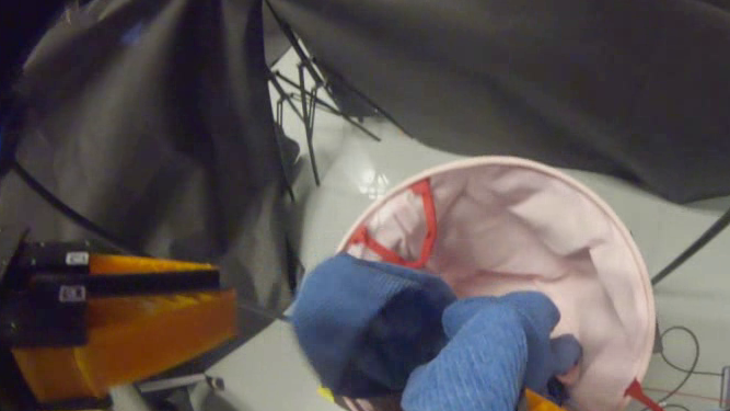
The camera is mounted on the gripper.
Would you say point (352, 343) or point (690, 115) is farther from the camera?

point (690, 115)

What's the z-distance of point (656, 52) from the camera?

37.3 centimetres

Along the viewing direction, how far away is point (349, 139)?

112.7 centimetres

What's the distance between point (419, 91) and point (352, 343)?

71.6 centimetres

